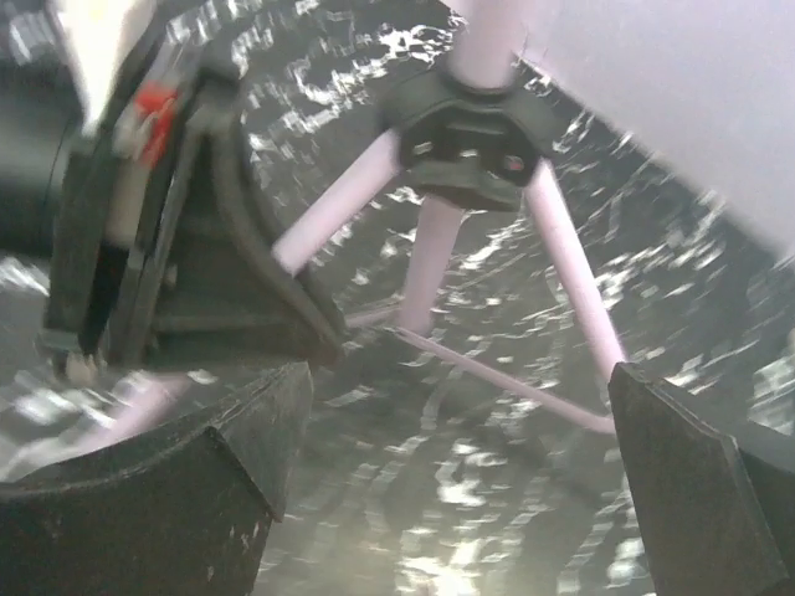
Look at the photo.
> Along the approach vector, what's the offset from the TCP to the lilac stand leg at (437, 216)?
about 107 mm
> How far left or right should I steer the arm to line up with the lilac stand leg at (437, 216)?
left 10 mm
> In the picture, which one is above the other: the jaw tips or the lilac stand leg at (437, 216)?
the lilac stand leg at (437, 216)
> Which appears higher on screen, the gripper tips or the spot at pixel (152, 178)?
the spot at pixel (152, 178)
